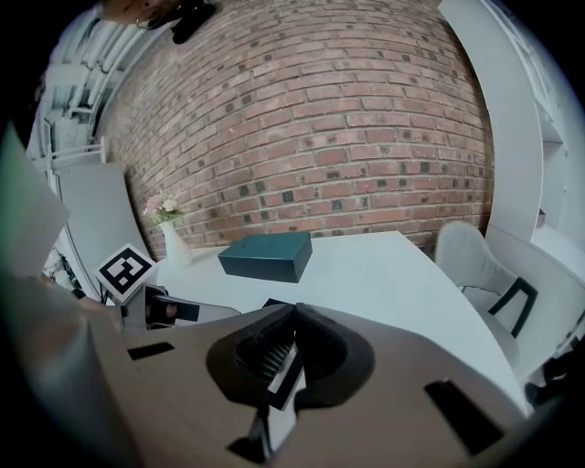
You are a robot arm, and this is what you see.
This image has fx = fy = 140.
Question: depth from camera for the point at <327, 167>
Measure in metres. No need to be exact. Just the number.
Answer: 0.45

Question: How much is the distance from the point at <423, 227> to the point at <326, 207> (metres)? No need to be exact. Just the number.
Answer: 0.43

Question: Give me the range from the camera to the point at <200, 189>. Measure in metres. No need to be exact. Just the number.
Answer: 0.57

Question: Tell which is farther away: the point at <423, 227> or the point at <198, 220>.
Answer: point at <198, 220>

